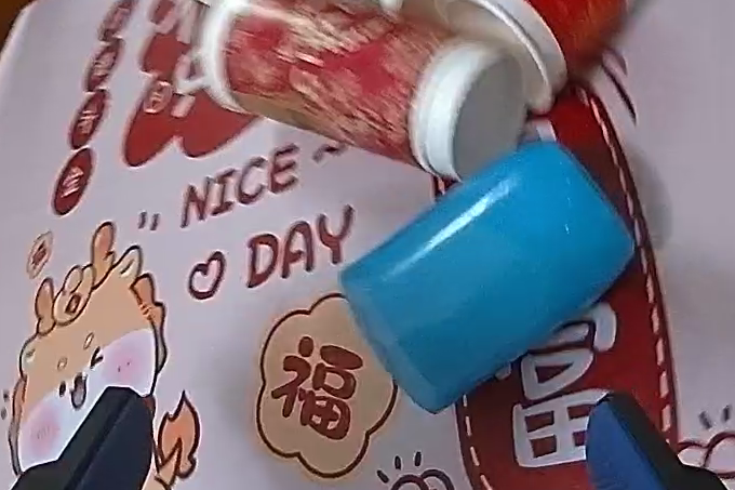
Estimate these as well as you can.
From this photo, how wide is the blue cup?
6.9 centimetres

Depth of the blue cup from the viewer?
23.9 centimetres

Tell me how long the blue cup is, end to end.
10.6 centimetres

